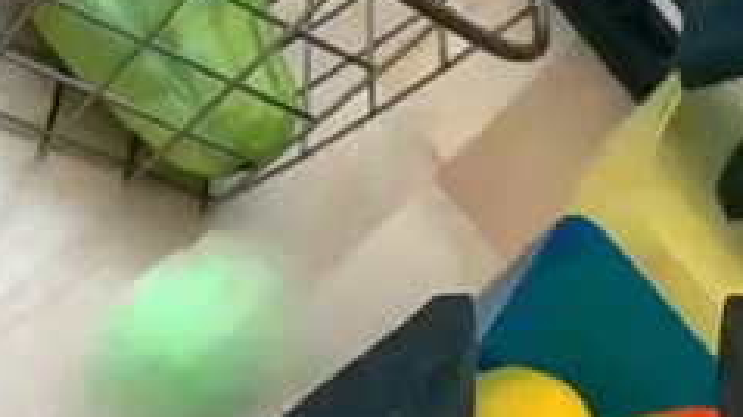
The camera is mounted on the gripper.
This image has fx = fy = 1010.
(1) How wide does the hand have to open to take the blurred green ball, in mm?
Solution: 49 millimetres
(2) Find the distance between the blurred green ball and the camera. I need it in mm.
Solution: 286 millimetres
